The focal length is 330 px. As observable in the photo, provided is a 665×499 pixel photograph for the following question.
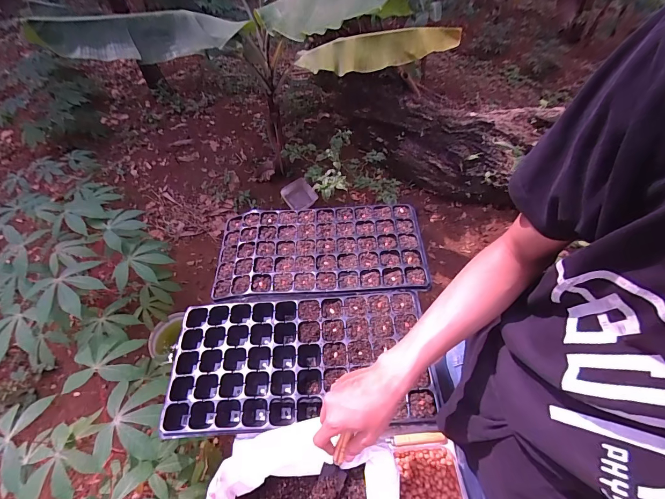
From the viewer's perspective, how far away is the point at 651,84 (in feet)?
0.704

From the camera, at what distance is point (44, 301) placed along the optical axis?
2.936 ft

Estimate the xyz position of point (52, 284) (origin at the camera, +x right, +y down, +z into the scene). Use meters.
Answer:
(-0.767, 0.097, 0.880)

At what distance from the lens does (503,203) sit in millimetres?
2266

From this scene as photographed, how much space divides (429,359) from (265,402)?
1.251 feet

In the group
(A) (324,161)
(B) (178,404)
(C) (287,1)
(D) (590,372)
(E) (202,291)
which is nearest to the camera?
(D) (590,372)

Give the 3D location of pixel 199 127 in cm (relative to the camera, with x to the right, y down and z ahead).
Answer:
(-97.8, -89.6, 241.5)

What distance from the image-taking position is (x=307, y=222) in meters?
0.905

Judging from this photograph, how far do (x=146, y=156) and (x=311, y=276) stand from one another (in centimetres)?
197.9

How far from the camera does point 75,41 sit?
729 mm

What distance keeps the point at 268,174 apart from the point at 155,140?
3.158 feet

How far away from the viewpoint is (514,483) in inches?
16.58

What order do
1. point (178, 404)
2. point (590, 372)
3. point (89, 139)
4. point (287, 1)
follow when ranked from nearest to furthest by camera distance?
point (590, 372), point (178, 404), point (287, 1), point (89, 139)

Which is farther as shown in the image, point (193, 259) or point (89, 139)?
point (89, 139)

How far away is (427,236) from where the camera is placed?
209.2cm

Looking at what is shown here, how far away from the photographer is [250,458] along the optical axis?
452 mm

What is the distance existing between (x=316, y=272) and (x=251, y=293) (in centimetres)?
16.1

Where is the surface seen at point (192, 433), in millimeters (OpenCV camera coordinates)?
(-262, 345, 611)

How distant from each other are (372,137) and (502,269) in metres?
1.985

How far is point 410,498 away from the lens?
21.57 inches

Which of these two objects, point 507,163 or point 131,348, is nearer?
point 131,348

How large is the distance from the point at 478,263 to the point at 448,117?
1.984m

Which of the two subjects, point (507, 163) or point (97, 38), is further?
point (507, 163)
